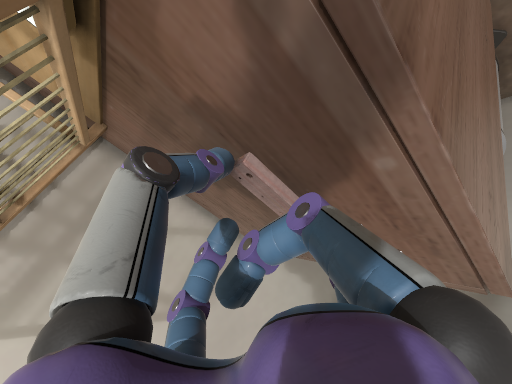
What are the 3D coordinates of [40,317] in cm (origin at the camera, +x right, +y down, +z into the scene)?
(-31.5, 18.3, 31.0)

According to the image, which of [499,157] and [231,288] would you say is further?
[499,157]

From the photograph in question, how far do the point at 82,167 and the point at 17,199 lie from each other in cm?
11.9

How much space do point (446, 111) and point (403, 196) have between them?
0.214 feet

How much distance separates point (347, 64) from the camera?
0.361ft

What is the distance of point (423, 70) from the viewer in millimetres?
116

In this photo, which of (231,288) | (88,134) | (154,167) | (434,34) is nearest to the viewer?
(154,167)

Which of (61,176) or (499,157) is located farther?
(61,176)

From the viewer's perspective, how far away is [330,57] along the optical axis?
0.363 feet

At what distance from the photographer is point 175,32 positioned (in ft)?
0.454

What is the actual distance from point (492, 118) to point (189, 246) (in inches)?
20.79

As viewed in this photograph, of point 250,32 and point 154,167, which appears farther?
point 250,32

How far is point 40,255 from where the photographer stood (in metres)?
0.317

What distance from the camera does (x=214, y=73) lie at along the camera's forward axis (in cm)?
15.2

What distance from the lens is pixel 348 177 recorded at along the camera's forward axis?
0.181 metres

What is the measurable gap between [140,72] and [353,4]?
0.174 m

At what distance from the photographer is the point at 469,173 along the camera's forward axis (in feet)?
0.520

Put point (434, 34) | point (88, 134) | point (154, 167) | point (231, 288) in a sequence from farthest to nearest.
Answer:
point (88, 134) → point (434, 34) → point (231, 288) → point (154, 167)

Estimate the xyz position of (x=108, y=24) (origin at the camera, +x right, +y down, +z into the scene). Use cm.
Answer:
(-10.9, -12.4, 15.7)

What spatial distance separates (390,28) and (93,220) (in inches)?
5.46

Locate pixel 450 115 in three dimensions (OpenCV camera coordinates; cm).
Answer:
(13.1, -5.1, 14.2)

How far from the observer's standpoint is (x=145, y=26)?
0.145 metres

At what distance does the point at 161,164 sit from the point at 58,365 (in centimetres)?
6.9
